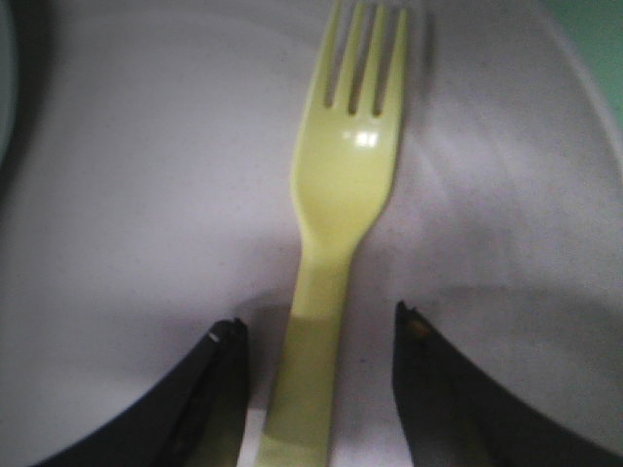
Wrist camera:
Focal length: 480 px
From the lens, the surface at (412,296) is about 12 centimeters away.
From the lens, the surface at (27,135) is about 13 centimeters away.
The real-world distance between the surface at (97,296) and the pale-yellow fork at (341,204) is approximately 7 centimeters.
